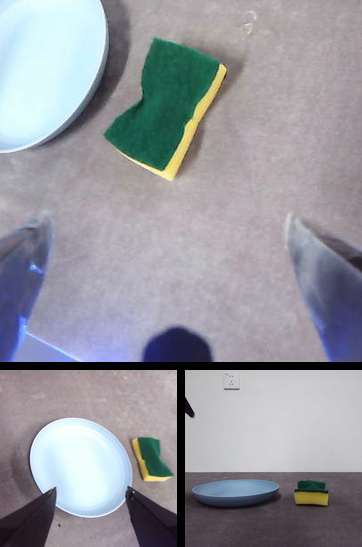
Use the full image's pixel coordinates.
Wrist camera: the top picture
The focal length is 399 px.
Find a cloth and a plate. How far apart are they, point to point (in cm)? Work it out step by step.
Cloth: pixel (166, 107), depth ≈ 31.5 cm
Plate: pixel (29, 59), depth ≈ 43.6 cm
Difference in the image plane ≈ 16.3 cm
Depth difference = 43.6 - 31.5 = 12.1 cm
Distance = √(difference in the image plane² + depth difference²) = √(16.3² + 12.1²) = 20.3 cm
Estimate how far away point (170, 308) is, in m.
0.304
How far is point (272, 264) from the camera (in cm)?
9.9
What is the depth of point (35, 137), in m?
0.398
